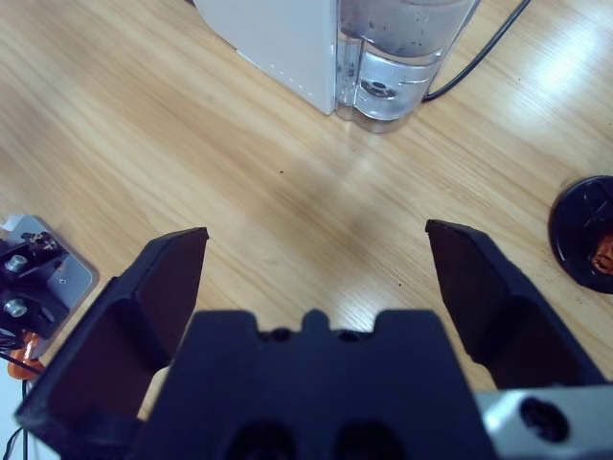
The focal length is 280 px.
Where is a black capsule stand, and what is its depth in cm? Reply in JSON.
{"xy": [585, 236], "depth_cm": 25.4}
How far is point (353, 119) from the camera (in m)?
0.283
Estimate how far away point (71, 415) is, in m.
0.054
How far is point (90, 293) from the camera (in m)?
0.286
